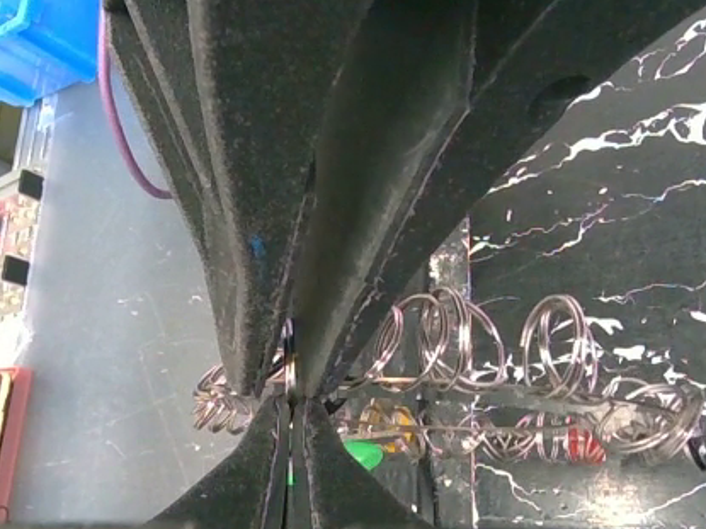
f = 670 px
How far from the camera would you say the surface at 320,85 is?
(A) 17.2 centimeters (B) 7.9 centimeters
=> B
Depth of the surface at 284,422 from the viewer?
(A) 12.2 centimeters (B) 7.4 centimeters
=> A
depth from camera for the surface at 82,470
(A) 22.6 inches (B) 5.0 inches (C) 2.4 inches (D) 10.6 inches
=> A
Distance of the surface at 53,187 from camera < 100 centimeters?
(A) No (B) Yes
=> B
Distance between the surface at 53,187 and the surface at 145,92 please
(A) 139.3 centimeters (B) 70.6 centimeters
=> B
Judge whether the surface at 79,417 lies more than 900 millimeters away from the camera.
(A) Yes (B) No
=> B
